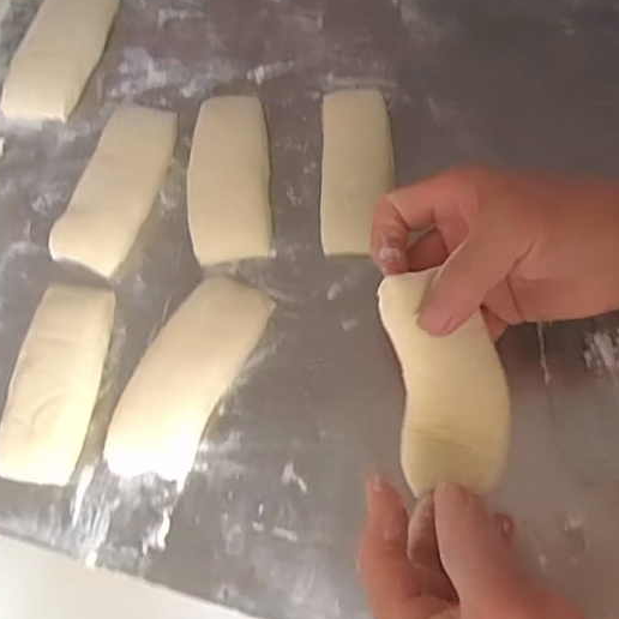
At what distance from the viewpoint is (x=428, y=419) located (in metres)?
0.318

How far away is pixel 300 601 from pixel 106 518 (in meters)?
0.116

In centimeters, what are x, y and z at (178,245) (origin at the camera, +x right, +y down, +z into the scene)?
(-8.2, -4.0, 44.0)

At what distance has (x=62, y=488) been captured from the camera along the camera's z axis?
385 millimetres

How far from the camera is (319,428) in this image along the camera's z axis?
0.378 meters

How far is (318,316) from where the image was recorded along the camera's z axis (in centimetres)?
40.8

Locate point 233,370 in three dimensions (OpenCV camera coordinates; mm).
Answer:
(-43, 35, 393)

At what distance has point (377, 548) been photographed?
280 millimetres

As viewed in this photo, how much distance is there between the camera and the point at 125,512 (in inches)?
14.78

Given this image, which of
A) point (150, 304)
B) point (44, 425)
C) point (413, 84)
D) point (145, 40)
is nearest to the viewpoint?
point (44, 425)

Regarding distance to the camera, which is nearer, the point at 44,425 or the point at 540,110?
the point at 44,425

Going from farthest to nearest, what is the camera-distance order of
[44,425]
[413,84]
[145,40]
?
[145,40]
[413,84]
[44,425]

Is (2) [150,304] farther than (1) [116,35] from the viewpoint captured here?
No

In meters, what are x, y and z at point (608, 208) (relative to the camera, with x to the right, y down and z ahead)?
(0.131, -0.044, 0.291)

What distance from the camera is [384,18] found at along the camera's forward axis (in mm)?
496

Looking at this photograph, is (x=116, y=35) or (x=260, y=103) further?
(x=116, y=35)

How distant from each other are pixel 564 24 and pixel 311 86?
0.182m

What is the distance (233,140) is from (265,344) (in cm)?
13.7

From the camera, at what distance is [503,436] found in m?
0.324

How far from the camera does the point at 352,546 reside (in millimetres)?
354

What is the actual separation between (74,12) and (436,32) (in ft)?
0.851

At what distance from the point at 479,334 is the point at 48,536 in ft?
0.838

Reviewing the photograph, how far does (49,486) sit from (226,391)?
4.31 inches
